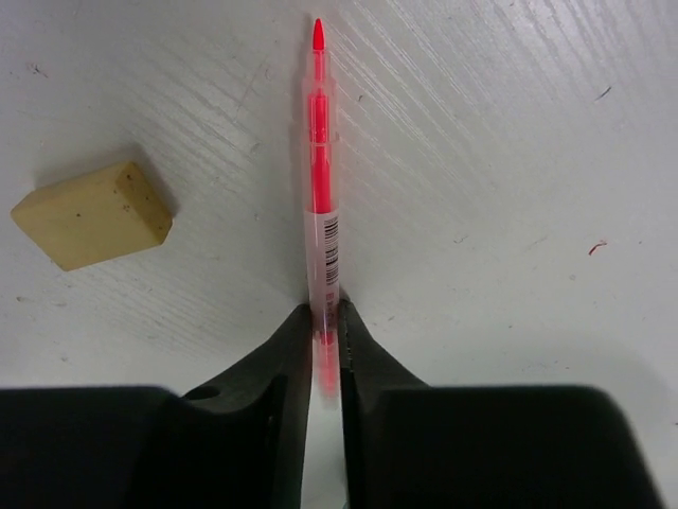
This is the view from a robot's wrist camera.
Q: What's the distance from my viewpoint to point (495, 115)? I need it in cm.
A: 10.5
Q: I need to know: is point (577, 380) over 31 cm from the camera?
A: no
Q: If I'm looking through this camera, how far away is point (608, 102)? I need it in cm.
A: 10.3
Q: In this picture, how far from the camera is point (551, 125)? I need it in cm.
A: 10.7
